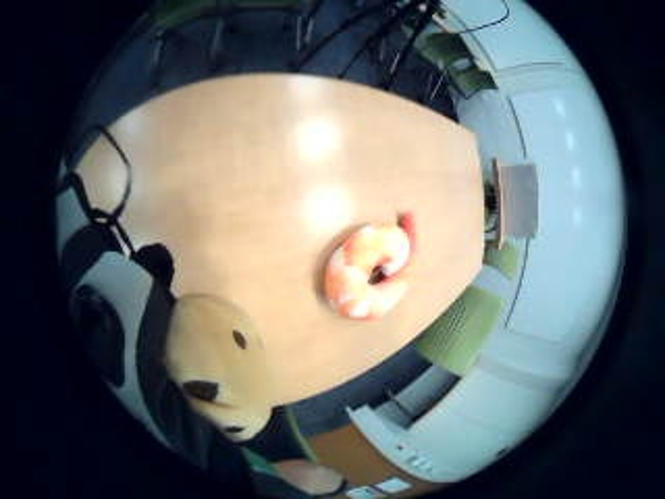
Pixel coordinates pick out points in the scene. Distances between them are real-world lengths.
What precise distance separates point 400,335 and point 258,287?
0.790 ft

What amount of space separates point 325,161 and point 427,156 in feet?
0.54

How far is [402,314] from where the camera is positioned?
22.3cm

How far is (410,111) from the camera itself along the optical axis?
171 mm

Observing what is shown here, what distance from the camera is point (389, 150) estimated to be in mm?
167

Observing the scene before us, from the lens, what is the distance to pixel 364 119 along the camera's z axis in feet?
0.48

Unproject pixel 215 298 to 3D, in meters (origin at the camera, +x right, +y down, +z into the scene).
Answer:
(-0.106, 0.051, 0.108)

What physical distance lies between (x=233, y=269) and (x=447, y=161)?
0.35 metres

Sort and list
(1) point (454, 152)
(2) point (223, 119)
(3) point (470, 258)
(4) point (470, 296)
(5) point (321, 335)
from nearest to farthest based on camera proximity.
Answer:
(2) point (223, 119), (5) point (321, 335), (1) point (454, 152), (3) point (470, 258), (4) point (470, 296)

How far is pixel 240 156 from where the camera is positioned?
0.10m

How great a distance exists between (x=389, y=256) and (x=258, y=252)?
122 mm

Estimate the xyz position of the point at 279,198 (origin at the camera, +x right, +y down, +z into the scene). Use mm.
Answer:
(-49, -35, 125)

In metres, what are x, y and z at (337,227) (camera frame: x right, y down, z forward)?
(0.000, -0.012, 0.153)

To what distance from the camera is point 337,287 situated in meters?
0.14

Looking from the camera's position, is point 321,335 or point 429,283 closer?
point 321,335

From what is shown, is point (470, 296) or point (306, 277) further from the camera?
point (470, 296)

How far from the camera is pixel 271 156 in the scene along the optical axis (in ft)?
0.38

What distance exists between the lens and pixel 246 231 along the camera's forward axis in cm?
11.5

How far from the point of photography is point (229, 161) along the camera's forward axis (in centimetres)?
9.9

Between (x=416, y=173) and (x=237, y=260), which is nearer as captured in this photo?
(x=237, y=260)

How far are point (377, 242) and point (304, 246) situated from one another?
66mm

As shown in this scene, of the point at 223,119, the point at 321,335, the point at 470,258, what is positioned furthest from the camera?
the point at 470,258

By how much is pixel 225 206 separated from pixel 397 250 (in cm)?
16.2
